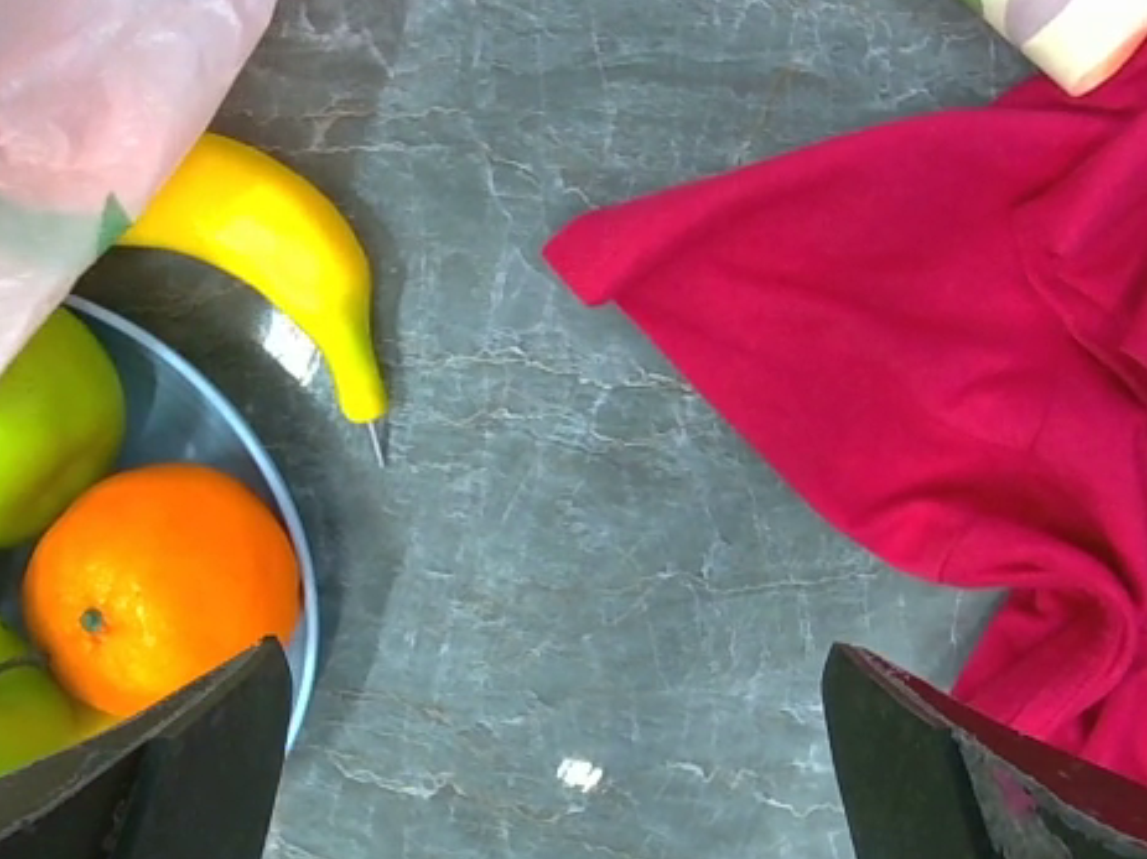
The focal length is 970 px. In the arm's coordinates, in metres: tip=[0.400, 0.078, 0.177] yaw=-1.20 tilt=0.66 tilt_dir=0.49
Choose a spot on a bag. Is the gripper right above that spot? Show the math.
Bag: at (23, 162)
Spot straight below the gripper: (608, 494)
Offset right in the image ~ -0.129 m
Offset up in the image ~ 0.090 m
Image right, in the arm's axes = (cos(yaw), sin(yaw)) = (cos(-1.20), sin(-1.20)) = (0.362, -0.932)
Image up, in the arm's axes = (-sin(yaw), cos(yaw)) = (0.932, 0.362)
Move = offset right * image right + offset up * image up = -0.129 * (0.362, -0.932) + 0.090 * (0.932, 0.362) = (0.037, 0.153) m
Target = tip + move = (0.400, 0.078) + (0.037, 0.153) = (0.437, 0.231) m
Length of the move = sqrt(0.037**2 + 0.153**2) = 0.157 m
Lined up (within 0.02 m)? 0.157 >= 0.02, so no
